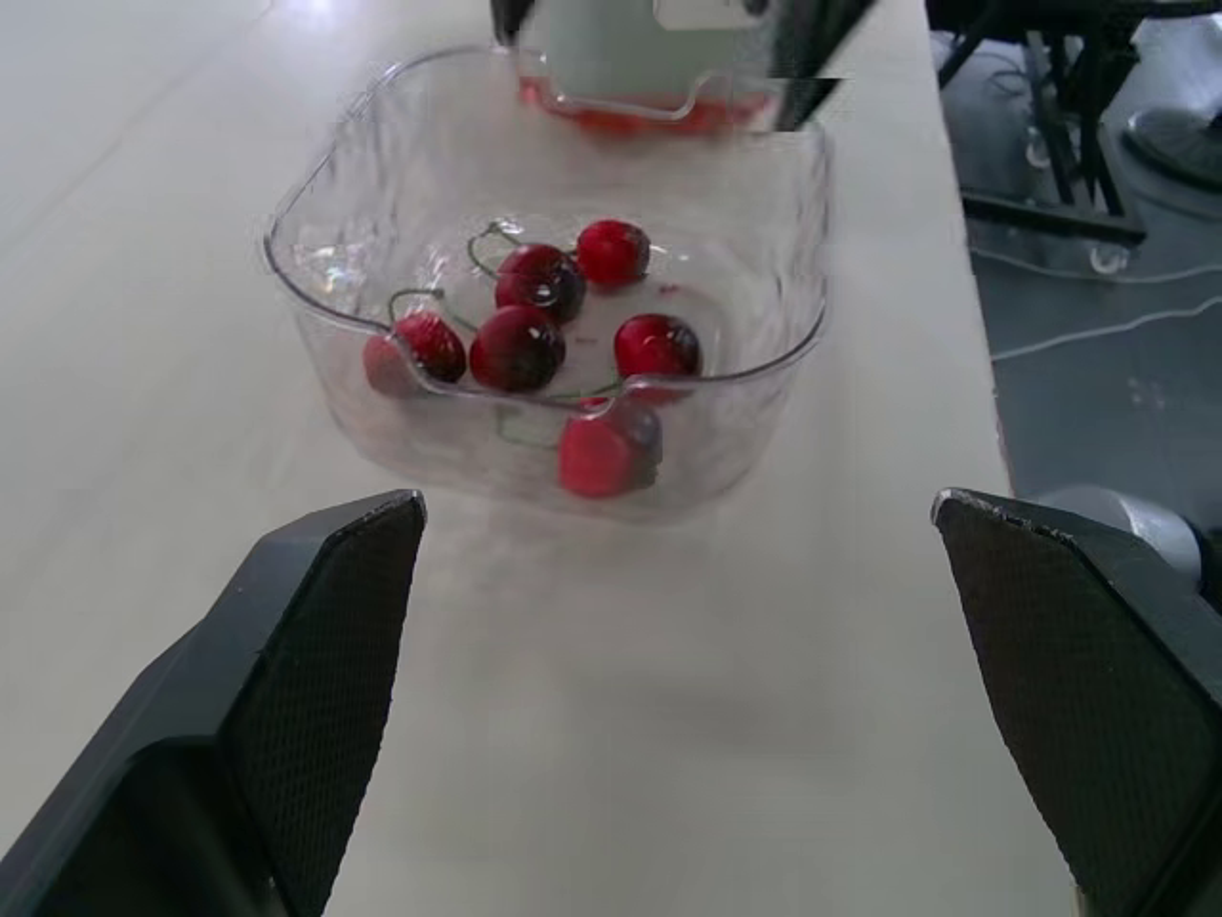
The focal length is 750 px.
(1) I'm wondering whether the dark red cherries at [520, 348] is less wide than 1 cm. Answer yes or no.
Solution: No
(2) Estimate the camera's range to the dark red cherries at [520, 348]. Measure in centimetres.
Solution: It's 24.5 cm away.
